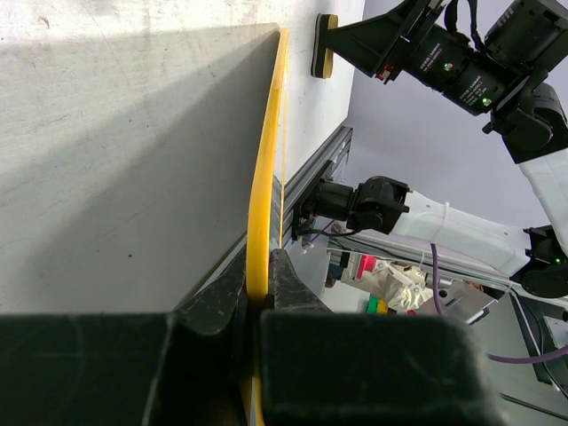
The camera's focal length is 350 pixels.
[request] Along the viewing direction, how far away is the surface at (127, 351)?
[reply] 3.2 centimetres
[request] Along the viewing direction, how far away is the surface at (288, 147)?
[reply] 42.5 centimetres
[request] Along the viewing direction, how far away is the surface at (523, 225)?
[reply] 79.4 centimetres
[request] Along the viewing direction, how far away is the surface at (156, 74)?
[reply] 18.4 centimetres
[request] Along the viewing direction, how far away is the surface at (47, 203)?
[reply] 14.2 centimetres
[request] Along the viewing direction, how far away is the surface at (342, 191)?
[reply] 58.9 centimetres
